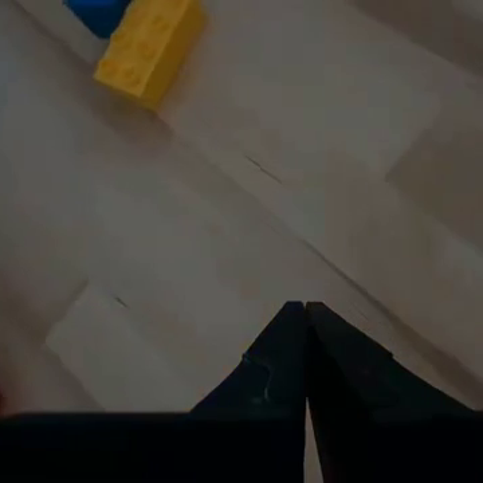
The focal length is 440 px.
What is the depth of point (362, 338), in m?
0.084
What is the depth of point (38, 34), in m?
0.269
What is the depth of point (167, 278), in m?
0.226
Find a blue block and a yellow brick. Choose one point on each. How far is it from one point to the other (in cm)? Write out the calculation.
Blue block: at (106, 20), depth: about 23.7 cm
Yellow brick: at (157, 34), depth: about 22.6 cm
Gap in the image plane: about 3.3 cm
Depth gap = 23.7 - 22.6 = 1.1 cm
Straight-line distance = sqrt(gap in the image plane^2 + depth gap^2) = sqrt(3.3^2 + 1.1^2) = 3.5 cm
